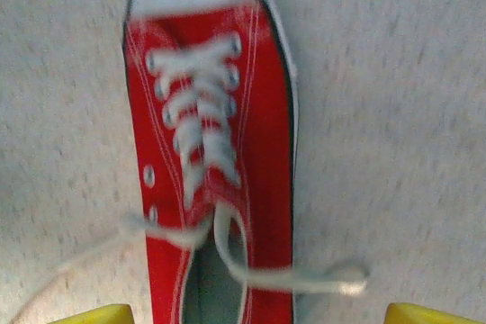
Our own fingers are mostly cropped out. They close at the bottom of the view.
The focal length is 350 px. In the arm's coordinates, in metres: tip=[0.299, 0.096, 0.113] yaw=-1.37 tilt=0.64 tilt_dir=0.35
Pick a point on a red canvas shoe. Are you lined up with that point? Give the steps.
Red canvas shoe: at (211, 69)
Where the gripper would land, going straight down: (273, 294)
Gap right in the image: about -0.028 m
Gap up in the image: about 0.106 m
Image right, in the arm's axes = (cos(yaw), sin(yaw)) = (cos(-1.37), sin(-1.37)) = (0.199, -0.980)
Image up, in the arm's axes = (-sin(yaw), cos(yaw)) = (0.980, 0.199)
Move = gap right * image right + gap up * image up = -0.028 * (0.199, -0.980) + 0.106 * (0.980, 0.199) = (0.098, 0.049) m
New position = tip + move = (0.299, 0.096) + (0.098, 0.049) = (0.397, 0.145) m
Distance to move = sqrt(0.098^2 + 0.049^2) = 0.110 m
Lined up (within 0.02 m)? 0.110 >= 0.02, so no
